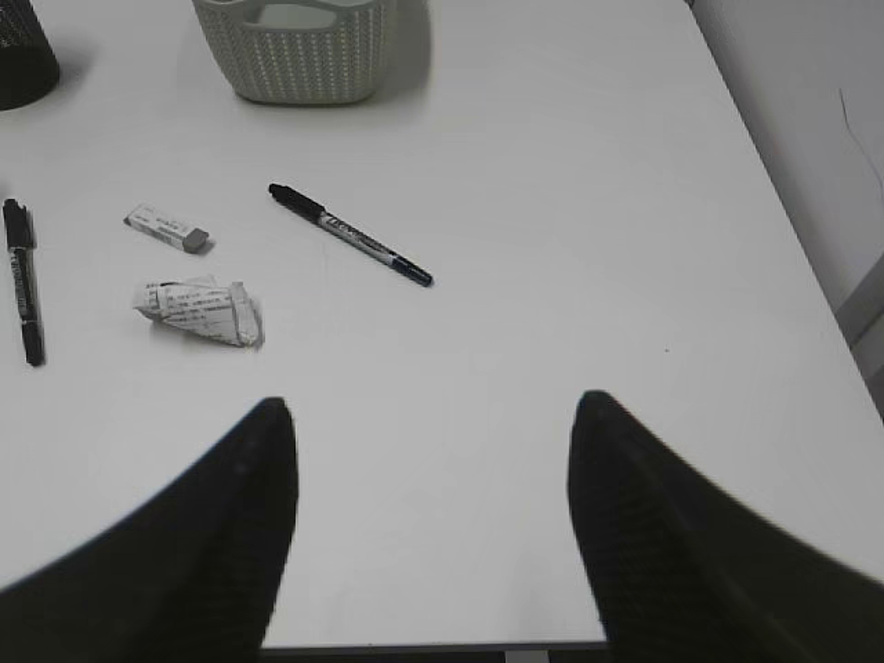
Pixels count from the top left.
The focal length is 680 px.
Depth reading at the crumpled waste paper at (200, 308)? About 15.2 inches
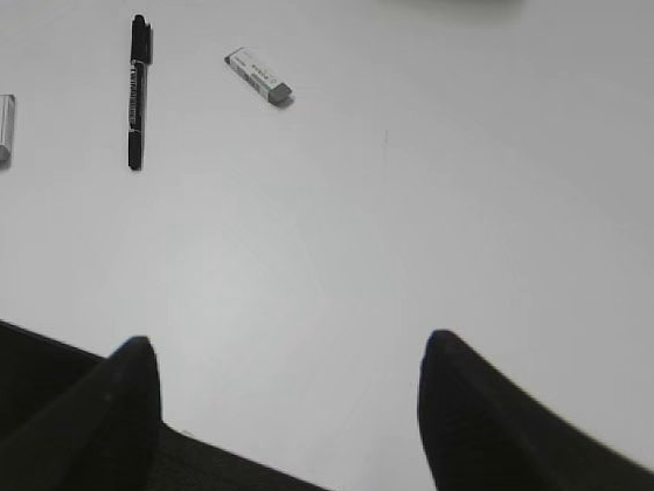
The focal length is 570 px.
Depth reading at the mid-desk pen at (137, 85)? About 16.5 inches
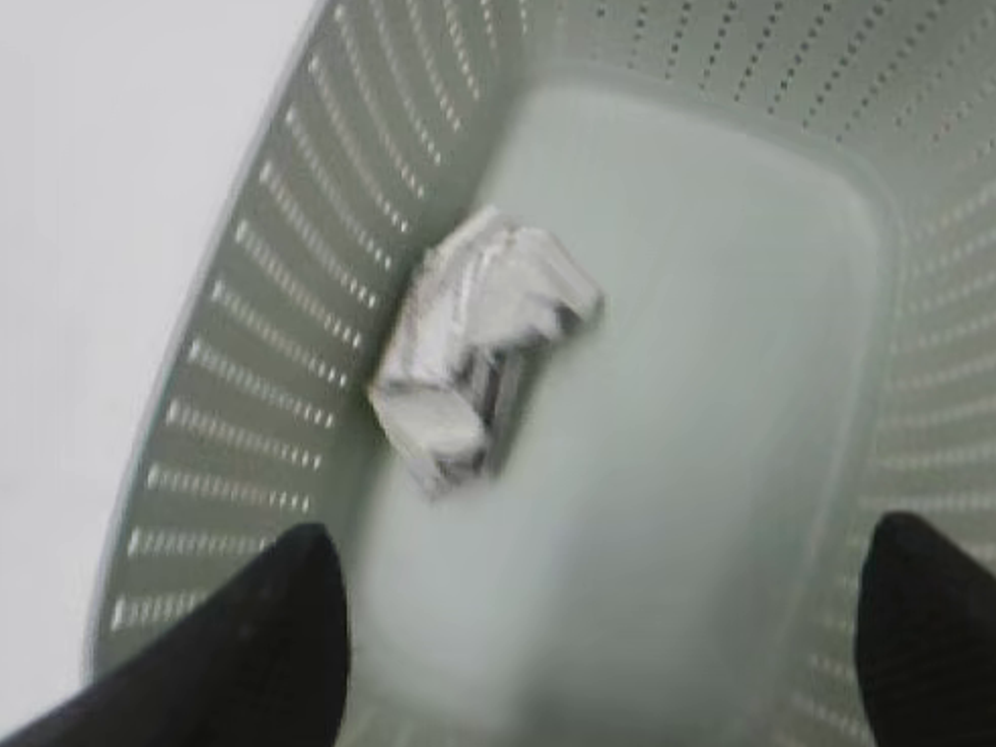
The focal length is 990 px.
Depth reading at the waste paper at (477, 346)? About 9.6 inches
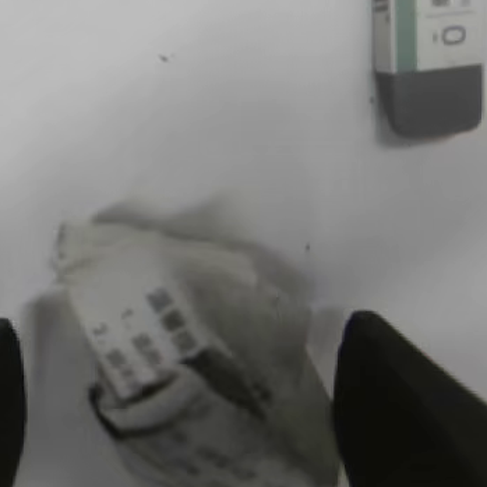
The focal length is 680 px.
Depth reading at the paper at (194, 399)? About 4.2 inches
